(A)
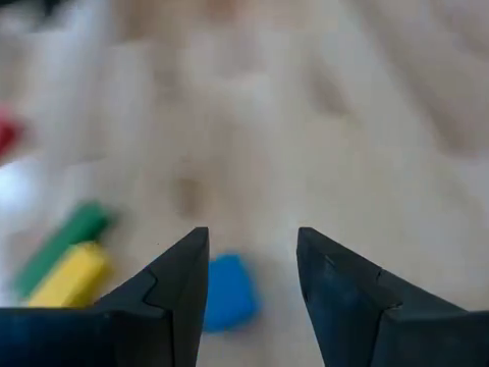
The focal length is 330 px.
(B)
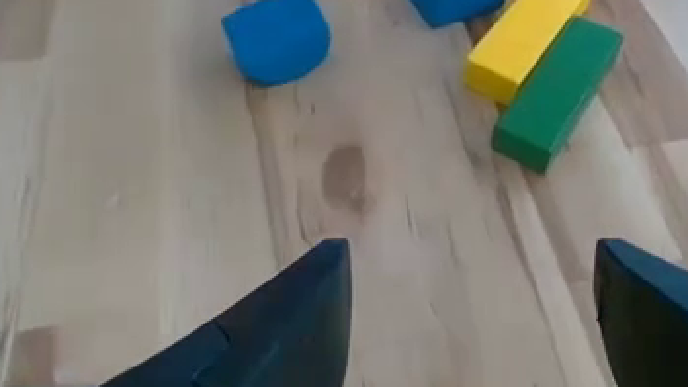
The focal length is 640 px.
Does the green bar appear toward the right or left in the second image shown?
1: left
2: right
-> 2
